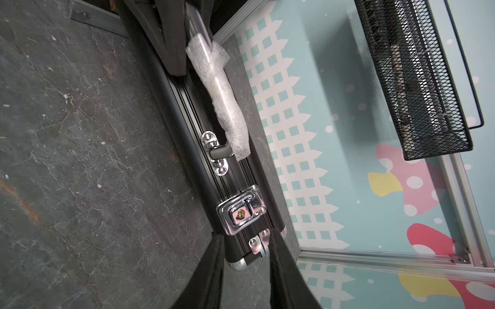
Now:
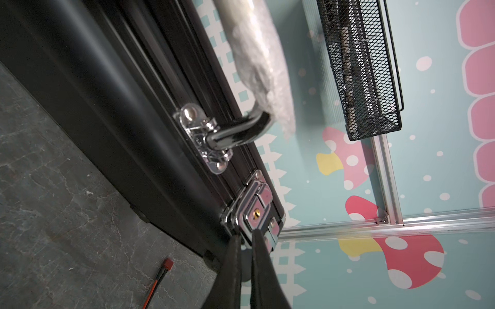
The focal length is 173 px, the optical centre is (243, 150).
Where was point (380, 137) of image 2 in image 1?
[451, 156]
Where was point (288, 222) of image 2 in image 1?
[334, 243]
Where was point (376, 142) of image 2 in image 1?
[446, 162]
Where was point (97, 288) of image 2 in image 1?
[171, 262]
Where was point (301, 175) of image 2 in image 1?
[350, 194]
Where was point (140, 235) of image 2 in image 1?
[199, 228]
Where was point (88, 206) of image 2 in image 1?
[168, 201]
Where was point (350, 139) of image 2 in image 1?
[405, 158]
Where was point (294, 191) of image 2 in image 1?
[342, 211]
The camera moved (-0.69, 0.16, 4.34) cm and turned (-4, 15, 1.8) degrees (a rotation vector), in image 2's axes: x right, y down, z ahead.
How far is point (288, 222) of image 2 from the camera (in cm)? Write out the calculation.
Match in image 1: (334, 243)
Lens distortion: small, but non-square pixels can throw off triangulation
Depth by eye ≈ 65.3 cm
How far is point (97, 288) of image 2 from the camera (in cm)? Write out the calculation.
Match in image 1: (171, 262)
Lens distortion: small, but non-square pixels can throw off triangulation
Depth by eye ≈ 19.6 cm
